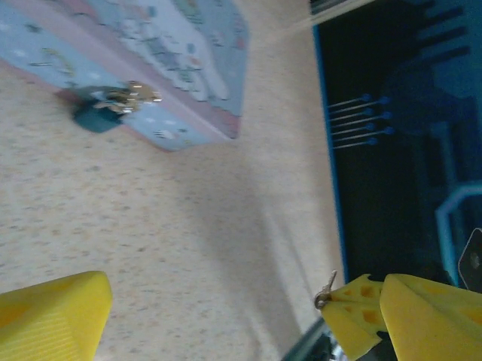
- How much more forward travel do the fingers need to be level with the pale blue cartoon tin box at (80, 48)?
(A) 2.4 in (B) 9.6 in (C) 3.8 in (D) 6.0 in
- (C) 3.8 in
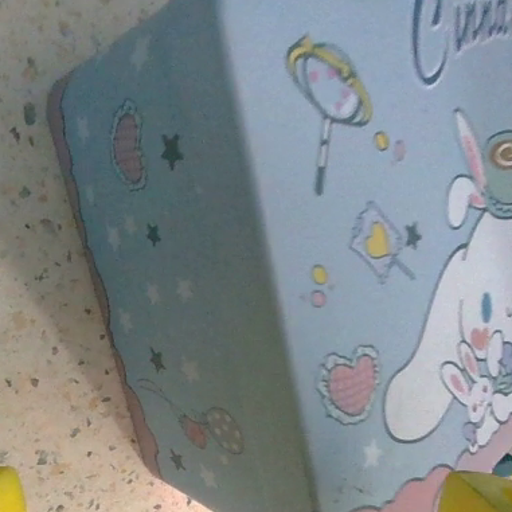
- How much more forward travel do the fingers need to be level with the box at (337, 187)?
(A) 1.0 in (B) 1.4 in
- (A) 1.0 in
